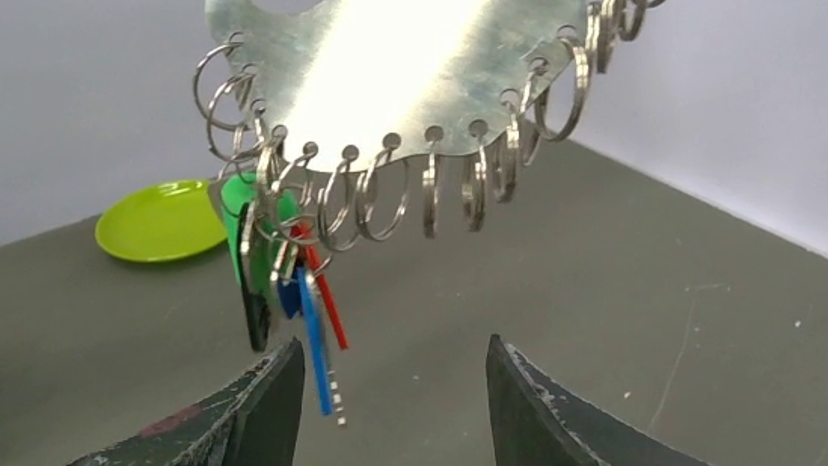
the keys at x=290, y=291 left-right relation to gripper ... left
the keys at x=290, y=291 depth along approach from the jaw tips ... 23mm
